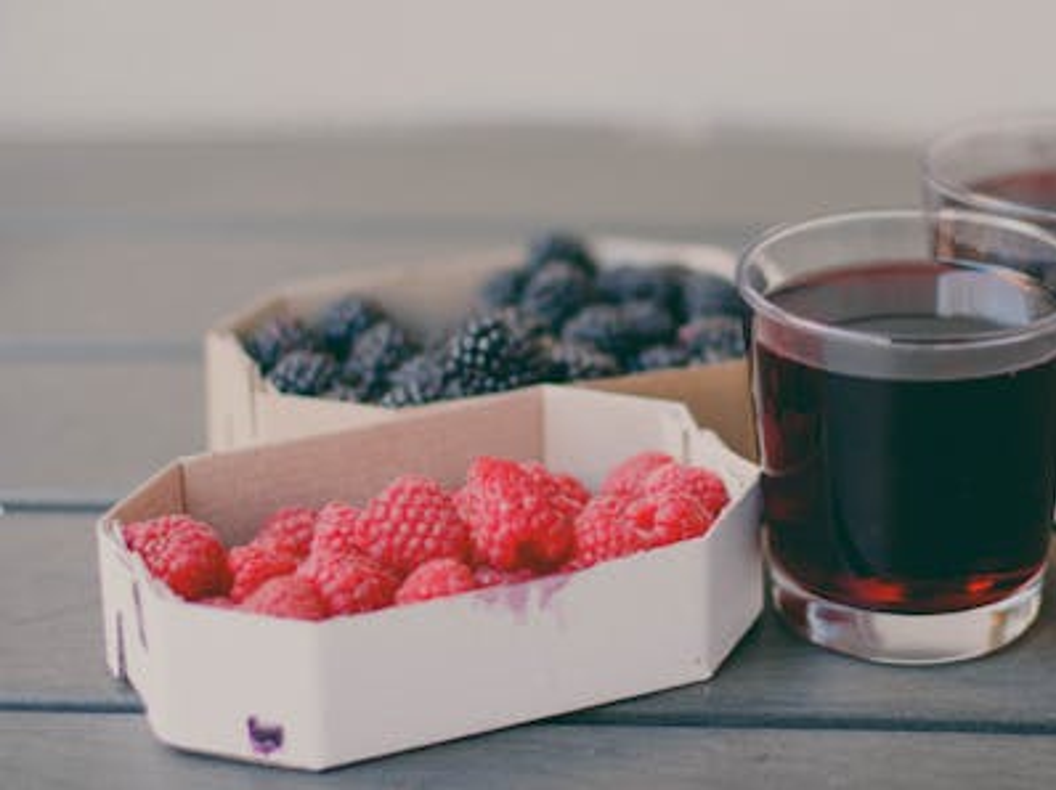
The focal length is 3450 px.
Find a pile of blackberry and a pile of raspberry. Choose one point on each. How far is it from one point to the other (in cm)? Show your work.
Pile of blackberry: at (510, 335), depth ≈ 79.8 cm
Pile of raspberry: at (431, 536), depth ≈ 71.1 cm
Gap across the image ≈ 4.3 cm
Depth gap = 79.8 - 71.1 = 8.7 cm
Total distance = sqrt(gap across the image^2 + depth gap^2) = sqrt(4.3^2 + 8.7^2) = 9.7 cm
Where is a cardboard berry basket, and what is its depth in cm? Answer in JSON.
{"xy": [441, 634], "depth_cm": 68.9}
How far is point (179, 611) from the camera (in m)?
0.682
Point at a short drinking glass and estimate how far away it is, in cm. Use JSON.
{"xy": [914, 425], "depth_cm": 70.7}
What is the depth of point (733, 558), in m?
0.726
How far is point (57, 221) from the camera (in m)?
1.008
